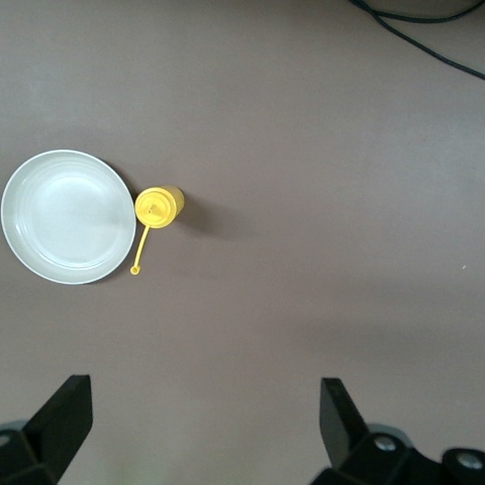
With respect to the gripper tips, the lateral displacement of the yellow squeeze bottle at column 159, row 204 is 0.072 m left.
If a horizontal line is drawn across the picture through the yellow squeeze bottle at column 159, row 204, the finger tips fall below it.
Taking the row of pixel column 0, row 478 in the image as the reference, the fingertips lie above it.
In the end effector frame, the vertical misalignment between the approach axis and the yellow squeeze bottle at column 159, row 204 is 0.071 m up.
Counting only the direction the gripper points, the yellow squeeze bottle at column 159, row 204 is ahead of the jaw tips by 0.287 m.
